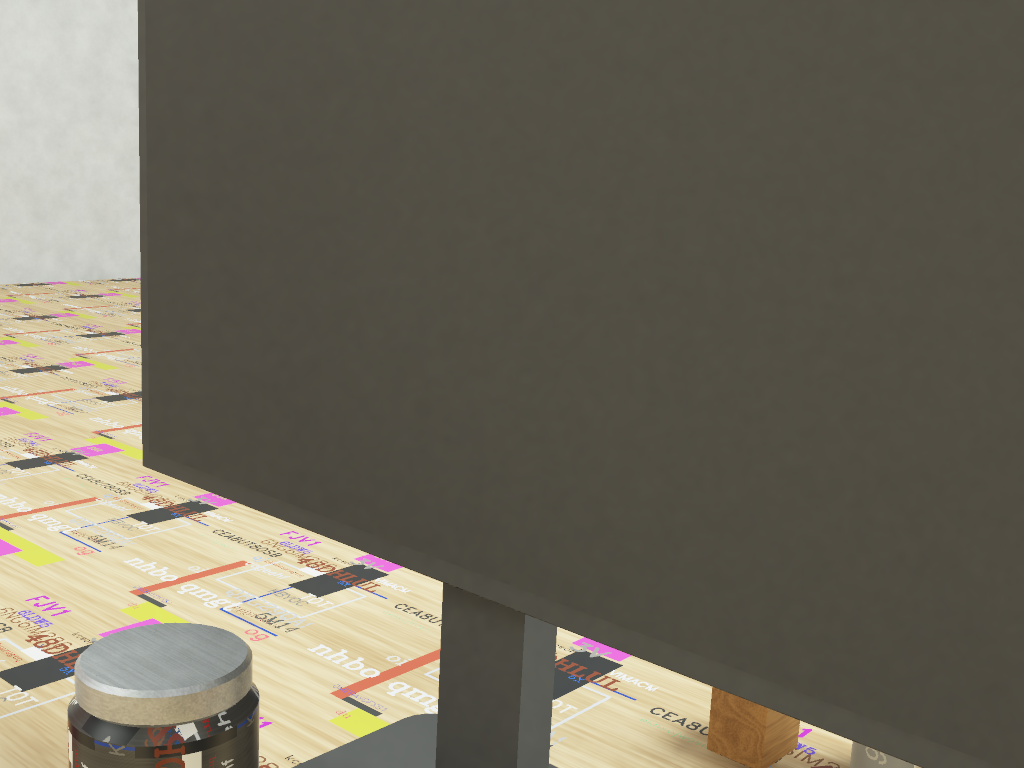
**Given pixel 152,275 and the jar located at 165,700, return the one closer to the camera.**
the jar located at 165,700

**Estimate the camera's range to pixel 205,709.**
44.5 cm

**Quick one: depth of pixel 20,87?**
263.0 cm

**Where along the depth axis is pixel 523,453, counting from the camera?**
52.8 cm

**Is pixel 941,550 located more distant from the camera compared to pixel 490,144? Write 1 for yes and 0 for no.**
0

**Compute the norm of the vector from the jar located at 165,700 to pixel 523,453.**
18.5 cm

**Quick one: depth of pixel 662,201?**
46.3 cm

